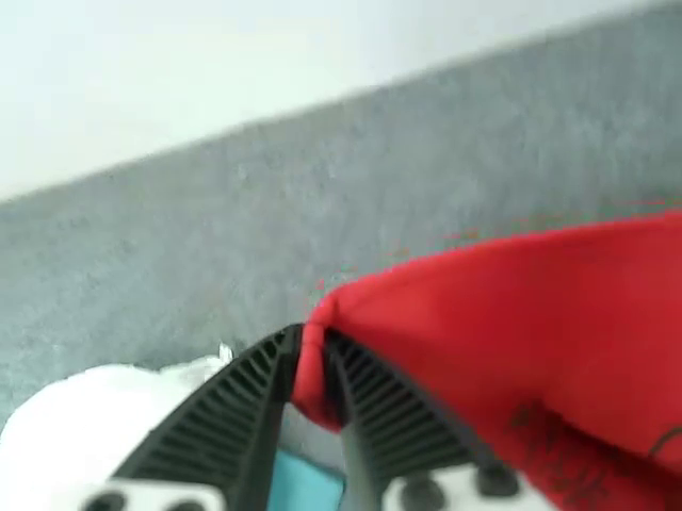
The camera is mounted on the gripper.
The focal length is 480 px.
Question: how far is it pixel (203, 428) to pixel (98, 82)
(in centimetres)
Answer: 37.7 cm

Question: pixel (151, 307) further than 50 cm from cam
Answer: nope

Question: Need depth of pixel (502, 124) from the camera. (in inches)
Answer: 14.0 in

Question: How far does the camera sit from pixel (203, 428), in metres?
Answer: 0.092 m

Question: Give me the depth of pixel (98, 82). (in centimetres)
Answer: 38.9 cm

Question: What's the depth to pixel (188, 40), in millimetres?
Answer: 369 mm

